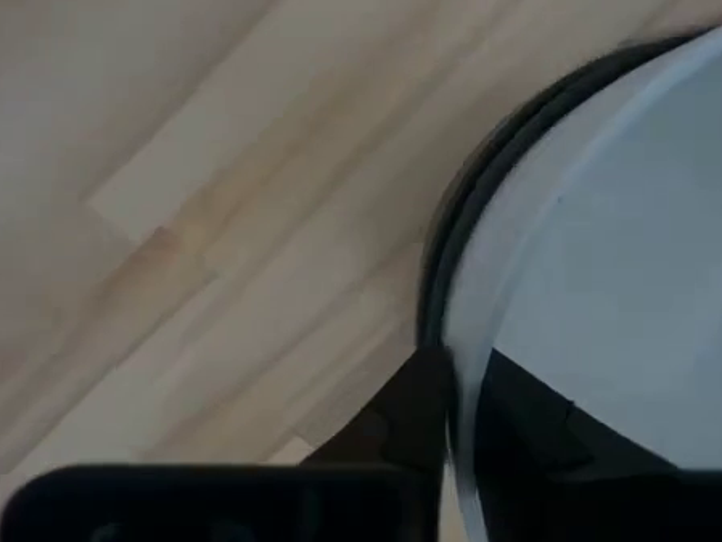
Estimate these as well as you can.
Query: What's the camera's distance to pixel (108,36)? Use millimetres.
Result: about 173 mm
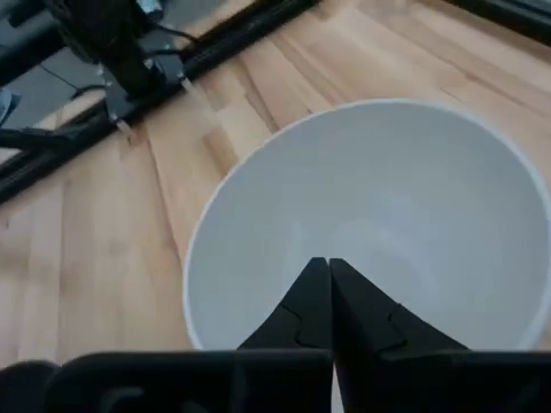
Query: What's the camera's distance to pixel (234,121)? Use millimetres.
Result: about 446 mm
